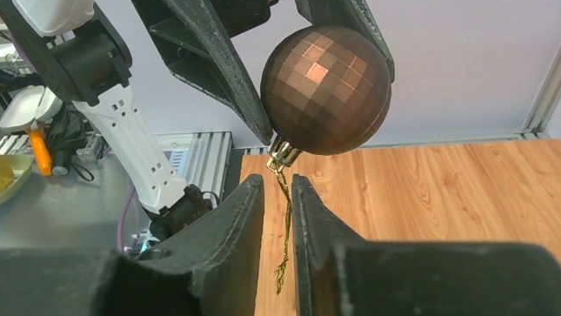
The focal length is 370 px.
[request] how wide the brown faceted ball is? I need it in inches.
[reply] Roughly 1.8in.
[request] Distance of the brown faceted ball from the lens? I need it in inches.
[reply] Roughly 4.7in.
